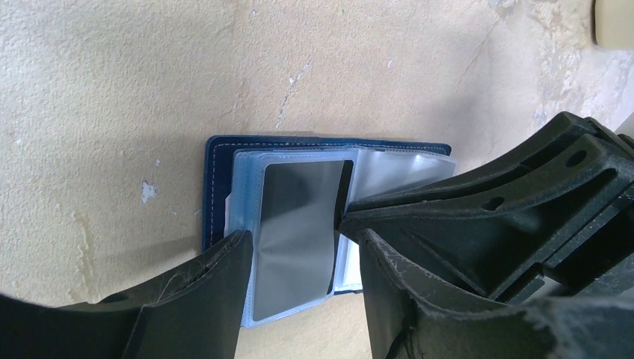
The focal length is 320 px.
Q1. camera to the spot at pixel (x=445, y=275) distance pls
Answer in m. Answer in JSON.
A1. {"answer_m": 0.153}

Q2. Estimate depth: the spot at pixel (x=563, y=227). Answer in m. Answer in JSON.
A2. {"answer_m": 0.117}

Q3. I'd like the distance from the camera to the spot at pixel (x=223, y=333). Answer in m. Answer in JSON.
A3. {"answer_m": 0.102}

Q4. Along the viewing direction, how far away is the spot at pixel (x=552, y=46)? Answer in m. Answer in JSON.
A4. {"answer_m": 0.283}

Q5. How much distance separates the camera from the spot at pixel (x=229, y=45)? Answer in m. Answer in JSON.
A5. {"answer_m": 0.128}

